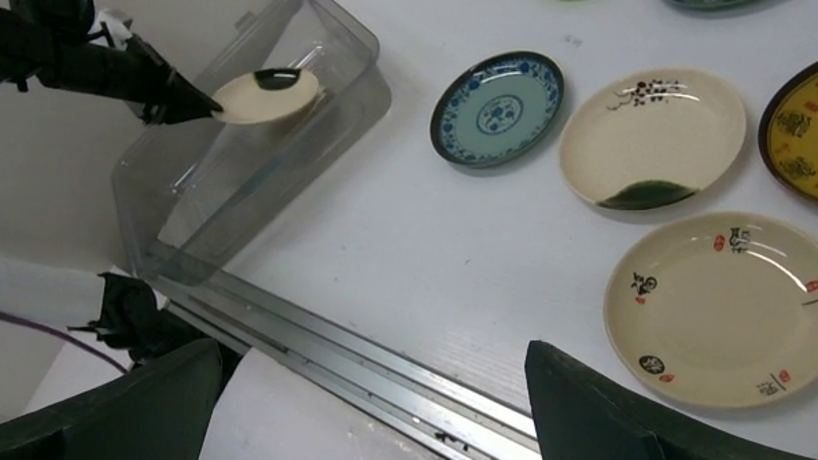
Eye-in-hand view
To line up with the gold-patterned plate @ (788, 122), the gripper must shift right.
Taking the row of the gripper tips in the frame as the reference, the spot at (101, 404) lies below it.
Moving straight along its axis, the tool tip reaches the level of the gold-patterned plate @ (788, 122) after 11.3 in.
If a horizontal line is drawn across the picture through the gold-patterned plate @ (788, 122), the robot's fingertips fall below it.
